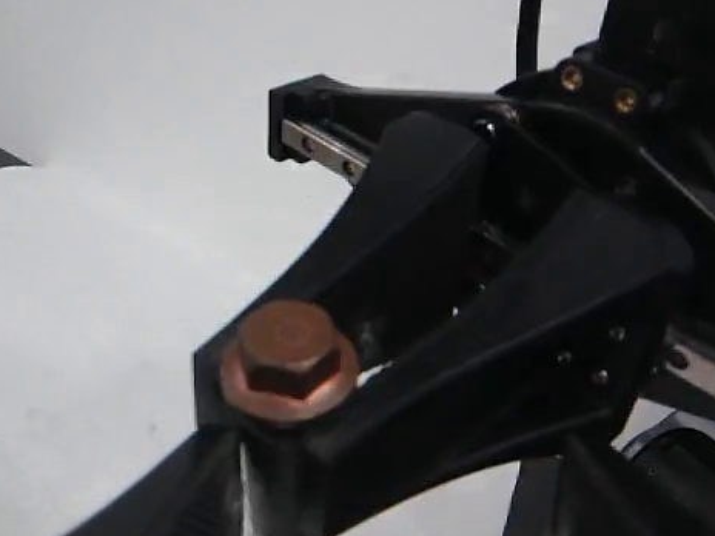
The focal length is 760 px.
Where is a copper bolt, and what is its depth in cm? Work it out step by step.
Location: (288, 368)
Edge pixels: (222, 361), (358, 361)
Size in the image = 358 - 222 = 136 px
Real size: about 2.0 cm
Distance from the camera = focal length * real size / size in the image = 760 * 2.0 / 136 = 11.2 cm
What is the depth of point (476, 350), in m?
0.12
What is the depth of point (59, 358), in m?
0.54
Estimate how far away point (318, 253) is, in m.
0.13
